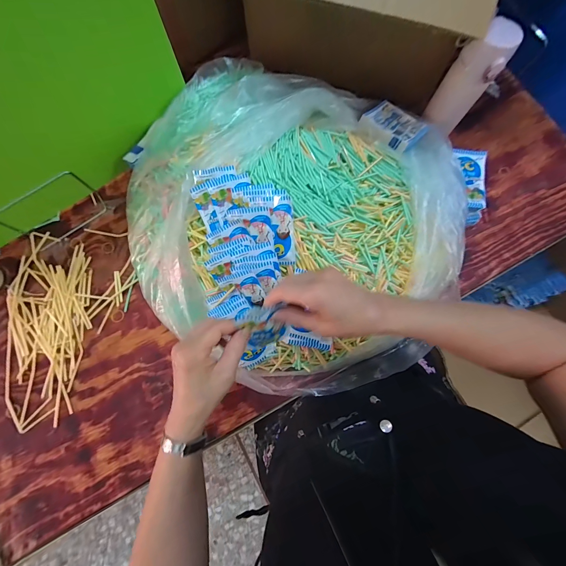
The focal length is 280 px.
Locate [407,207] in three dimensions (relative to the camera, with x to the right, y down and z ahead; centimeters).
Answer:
(21.7, -13.2, 47.9)

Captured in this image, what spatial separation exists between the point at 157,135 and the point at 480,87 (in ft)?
1.76

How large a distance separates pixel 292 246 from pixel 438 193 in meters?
0.26

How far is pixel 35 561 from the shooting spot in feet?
3.20

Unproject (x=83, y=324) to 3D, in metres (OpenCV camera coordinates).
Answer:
(-0.355, 0.073, 0.491)

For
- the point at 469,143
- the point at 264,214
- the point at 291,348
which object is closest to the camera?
the point at 264,214

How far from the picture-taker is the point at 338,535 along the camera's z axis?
7.49 inches

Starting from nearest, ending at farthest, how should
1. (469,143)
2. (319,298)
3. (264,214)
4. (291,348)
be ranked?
(319,298)
(264,214)
(291,348)
(469,143)

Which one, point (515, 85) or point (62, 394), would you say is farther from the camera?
point (515, 85)

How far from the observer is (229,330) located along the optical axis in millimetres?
305

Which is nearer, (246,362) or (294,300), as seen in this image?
(294,300)

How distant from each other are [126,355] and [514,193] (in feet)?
2.64

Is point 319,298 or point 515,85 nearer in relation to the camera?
point 319,298

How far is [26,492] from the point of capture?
0.45 m

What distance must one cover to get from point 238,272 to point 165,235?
0.12 metres

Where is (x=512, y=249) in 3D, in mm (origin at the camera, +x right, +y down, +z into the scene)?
(436, -63, 524)

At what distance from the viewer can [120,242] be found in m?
0.53

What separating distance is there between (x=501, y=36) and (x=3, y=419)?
100.0 centimetres

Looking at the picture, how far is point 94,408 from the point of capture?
1.551 ft

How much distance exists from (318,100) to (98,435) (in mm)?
681

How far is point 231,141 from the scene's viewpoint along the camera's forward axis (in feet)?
1.40

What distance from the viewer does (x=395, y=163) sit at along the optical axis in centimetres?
50.0

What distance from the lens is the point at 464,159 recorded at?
525 millimetres
